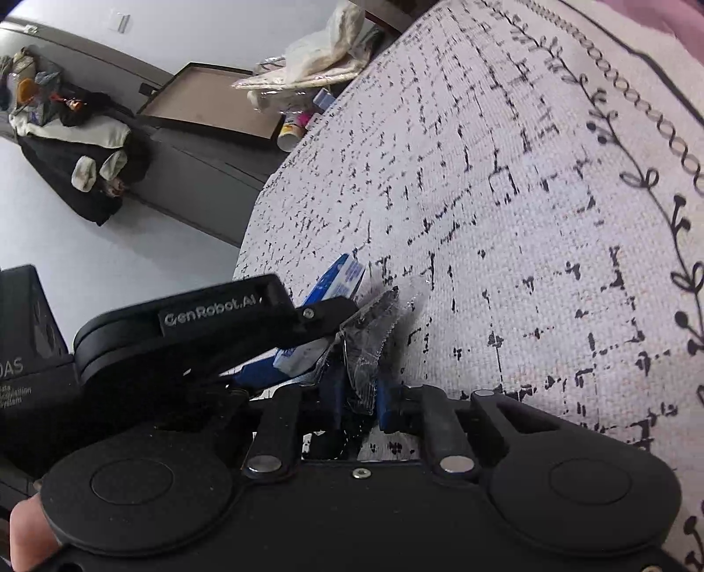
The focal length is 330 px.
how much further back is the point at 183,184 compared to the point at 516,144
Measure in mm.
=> 1155 millimeters
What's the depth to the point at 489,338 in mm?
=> 136 millimeters
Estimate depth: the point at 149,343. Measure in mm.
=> 80 millimeters
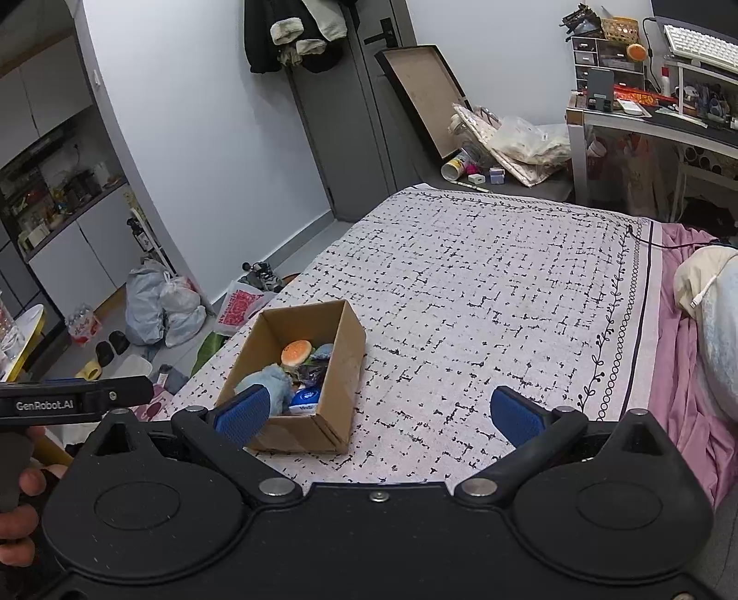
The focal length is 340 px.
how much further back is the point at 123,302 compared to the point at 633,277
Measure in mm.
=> 1488 millimeters
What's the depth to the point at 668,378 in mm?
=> 326 millimeters
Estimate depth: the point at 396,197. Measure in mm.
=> 927 millimeters
